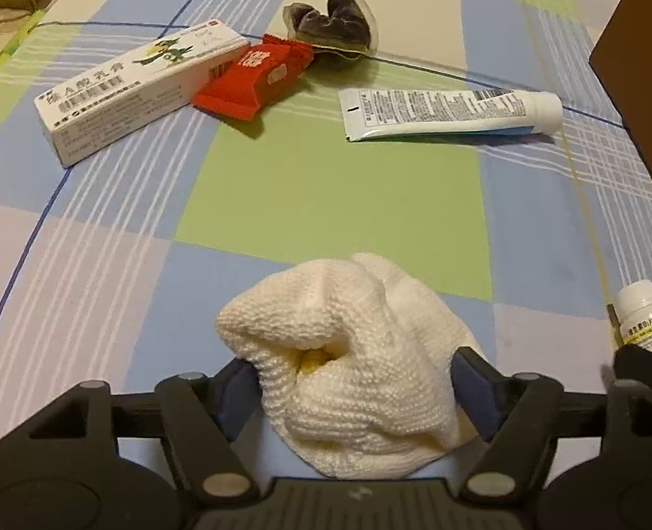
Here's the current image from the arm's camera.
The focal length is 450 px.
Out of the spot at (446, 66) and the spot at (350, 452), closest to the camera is the spot at (350, 452).
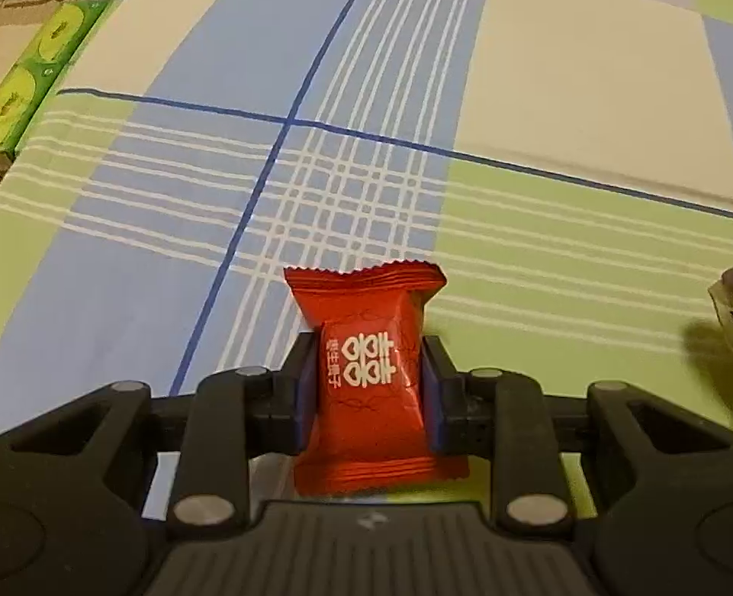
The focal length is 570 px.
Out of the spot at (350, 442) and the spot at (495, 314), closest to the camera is the spot at (350, 442).
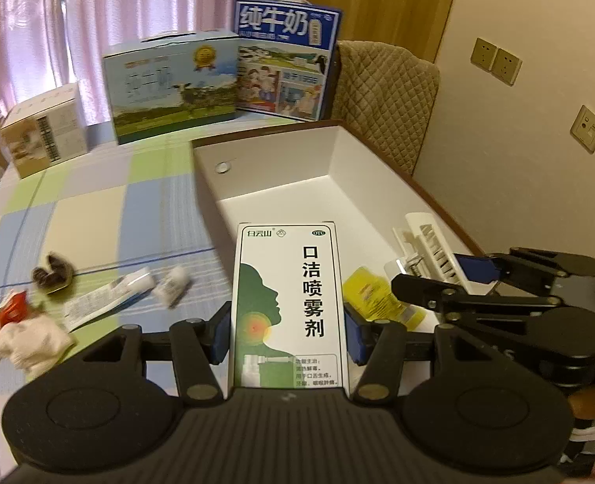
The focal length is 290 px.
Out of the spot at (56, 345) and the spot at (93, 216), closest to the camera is the spot at (56, 345).
